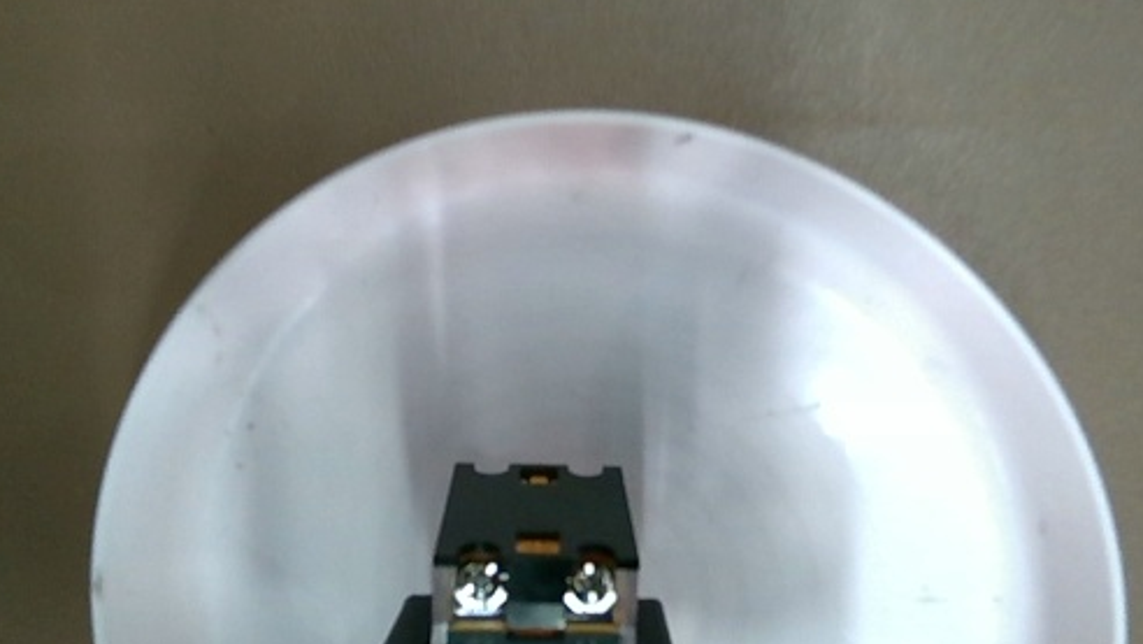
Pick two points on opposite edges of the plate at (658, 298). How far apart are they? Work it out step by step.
Physical span ≈ 17.4 cm
Edges: (134, 390), (1111, 517)
Apparent span = √((1111 − 134)² + (517 − 390)²) = 985 px
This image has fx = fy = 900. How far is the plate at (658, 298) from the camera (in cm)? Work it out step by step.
Depth = focal length × physical span / apparent span = 900 × 17.4 / 985 = 15.9 cm
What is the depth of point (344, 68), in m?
0.17
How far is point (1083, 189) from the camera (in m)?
0.16
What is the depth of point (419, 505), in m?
0.18
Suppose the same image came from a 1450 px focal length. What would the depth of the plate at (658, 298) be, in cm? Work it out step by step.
Depth = focal length × physical span / apparent span = 1450 × 17.4 / 985 = 25.6 cm
